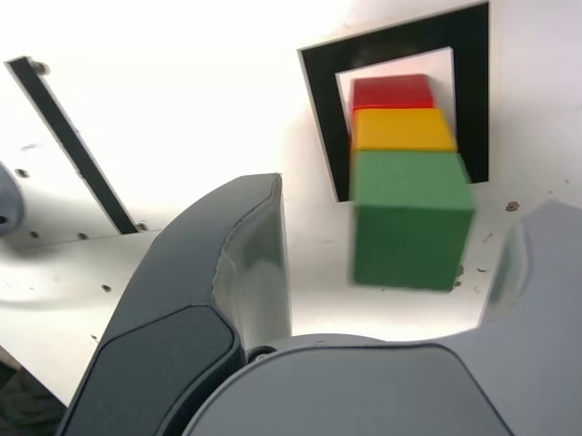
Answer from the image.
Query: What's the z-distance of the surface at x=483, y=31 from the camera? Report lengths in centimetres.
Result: 20.4 centimetres.
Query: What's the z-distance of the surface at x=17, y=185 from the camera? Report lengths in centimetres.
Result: 32.0 centimetres.
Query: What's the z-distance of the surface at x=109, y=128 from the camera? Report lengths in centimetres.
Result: 27.3 centimetres.
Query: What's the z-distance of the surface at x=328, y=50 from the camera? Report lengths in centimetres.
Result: 22.1 centimetres.
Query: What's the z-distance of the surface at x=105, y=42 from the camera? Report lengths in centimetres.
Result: 23.6 centimetres.
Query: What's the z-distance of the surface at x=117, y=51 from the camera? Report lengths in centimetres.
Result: 23.8 centimetres.
